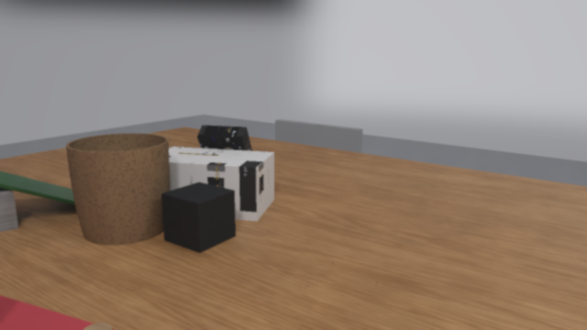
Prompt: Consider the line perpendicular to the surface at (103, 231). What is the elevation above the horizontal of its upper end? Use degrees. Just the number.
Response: 8

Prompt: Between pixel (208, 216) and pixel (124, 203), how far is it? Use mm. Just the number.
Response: 80

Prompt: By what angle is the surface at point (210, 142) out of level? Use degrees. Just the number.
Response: 58

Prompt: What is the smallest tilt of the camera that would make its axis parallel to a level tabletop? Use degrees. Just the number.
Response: 14

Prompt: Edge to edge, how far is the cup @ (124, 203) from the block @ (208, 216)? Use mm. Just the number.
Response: 10

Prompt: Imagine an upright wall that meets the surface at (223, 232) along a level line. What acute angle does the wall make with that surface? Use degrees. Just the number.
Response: 0

